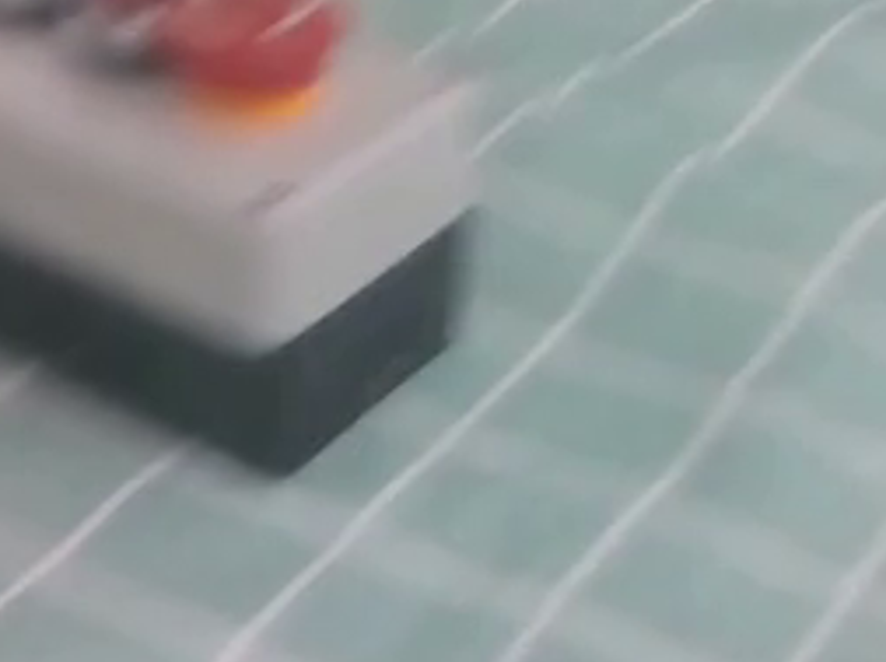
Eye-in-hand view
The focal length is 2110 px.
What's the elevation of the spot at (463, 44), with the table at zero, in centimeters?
0.0 centimetres
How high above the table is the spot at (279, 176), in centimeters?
5.3 centimetres
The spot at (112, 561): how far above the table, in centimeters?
0.0 centimetres
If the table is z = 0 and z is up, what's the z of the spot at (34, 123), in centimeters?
5.3 centimetres
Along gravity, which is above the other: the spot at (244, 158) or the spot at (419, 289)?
The spot at (244, 158)
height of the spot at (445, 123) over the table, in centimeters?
5.1 centimetres
